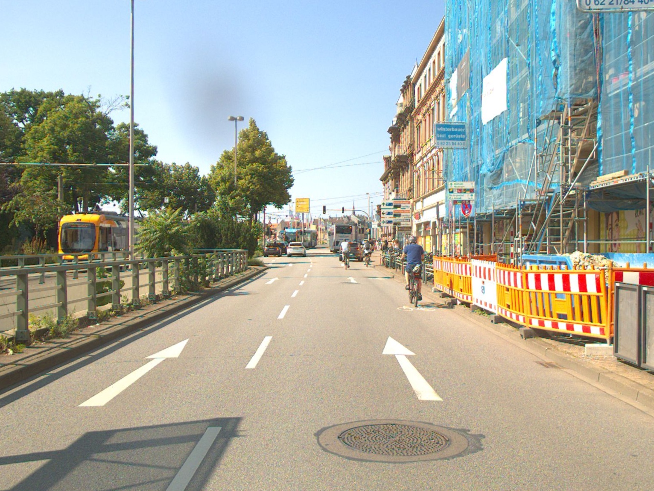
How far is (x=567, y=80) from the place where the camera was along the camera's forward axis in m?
15.6

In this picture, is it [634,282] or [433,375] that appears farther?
[634,282]

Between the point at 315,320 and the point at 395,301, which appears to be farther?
the point at 395,301

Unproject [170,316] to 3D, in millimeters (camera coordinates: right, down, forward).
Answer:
(-3588, 1561, 15957)

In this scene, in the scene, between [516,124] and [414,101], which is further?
[414,101]

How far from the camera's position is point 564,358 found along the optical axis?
957cm

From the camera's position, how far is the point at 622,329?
8771mm

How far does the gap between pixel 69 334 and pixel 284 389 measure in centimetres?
558

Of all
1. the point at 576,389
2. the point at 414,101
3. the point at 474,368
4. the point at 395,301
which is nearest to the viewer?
the point at 576,389

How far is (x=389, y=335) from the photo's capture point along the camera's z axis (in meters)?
12.1

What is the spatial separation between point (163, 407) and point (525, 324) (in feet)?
22.7

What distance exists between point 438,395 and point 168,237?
54.9 feet

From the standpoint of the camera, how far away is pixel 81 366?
9.32m

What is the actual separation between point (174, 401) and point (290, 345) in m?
3.88

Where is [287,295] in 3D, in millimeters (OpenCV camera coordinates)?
(-1227, 1469, 21282)

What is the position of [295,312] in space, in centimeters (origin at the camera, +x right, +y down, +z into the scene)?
(-72, 148, 1593)

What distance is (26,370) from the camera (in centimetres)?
863

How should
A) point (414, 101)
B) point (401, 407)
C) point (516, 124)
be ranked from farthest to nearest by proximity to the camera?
point (414, 101) > point (516, 124) > point (401, 407)

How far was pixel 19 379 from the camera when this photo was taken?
27.4 feet

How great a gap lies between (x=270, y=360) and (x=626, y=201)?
10.4m

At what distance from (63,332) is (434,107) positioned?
4406cm

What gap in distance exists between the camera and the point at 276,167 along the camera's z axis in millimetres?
71614

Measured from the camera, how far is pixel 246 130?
72936mm
